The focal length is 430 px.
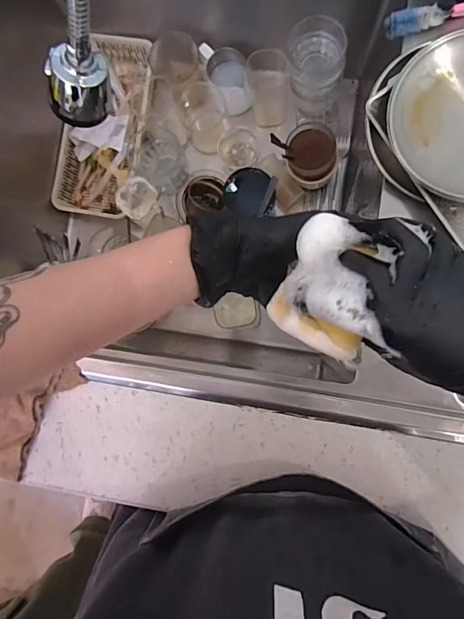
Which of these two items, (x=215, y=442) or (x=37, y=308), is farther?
(x=215, y=442)

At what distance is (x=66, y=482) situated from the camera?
0.460m

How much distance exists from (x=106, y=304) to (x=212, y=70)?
563 millimetres

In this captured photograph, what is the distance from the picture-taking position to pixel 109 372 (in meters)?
0.457

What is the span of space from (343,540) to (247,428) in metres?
0.145

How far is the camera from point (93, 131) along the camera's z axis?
722 millimetres

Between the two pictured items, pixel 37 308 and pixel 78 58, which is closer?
pixel 37 308

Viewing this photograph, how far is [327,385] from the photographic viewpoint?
447 mm

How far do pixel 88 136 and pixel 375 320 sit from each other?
2.124 ft

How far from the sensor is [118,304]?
0.261m

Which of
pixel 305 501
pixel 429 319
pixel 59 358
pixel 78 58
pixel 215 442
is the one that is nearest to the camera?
pixel 429 319

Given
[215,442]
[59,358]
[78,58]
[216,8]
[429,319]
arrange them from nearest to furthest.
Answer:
[429,319], [59,358], [78,58], [215,442], [216,8]

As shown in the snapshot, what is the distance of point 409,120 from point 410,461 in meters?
0.340

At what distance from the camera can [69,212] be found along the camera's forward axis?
2.494 feet

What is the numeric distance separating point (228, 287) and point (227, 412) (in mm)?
183

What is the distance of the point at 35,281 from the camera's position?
242mm

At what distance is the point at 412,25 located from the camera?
0.428 m

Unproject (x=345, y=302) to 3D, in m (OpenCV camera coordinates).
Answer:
(0.064, -0.004, 0.239)

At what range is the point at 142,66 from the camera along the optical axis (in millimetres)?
736

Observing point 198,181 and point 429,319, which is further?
point 198,181

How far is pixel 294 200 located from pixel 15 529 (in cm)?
123.5

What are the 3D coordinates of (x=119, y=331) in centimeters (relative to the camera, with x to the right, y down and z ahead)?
(-7.1, 1.4, 27.1)

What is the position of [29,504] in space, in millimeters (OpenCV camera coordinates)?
(-587, 564, 1275)
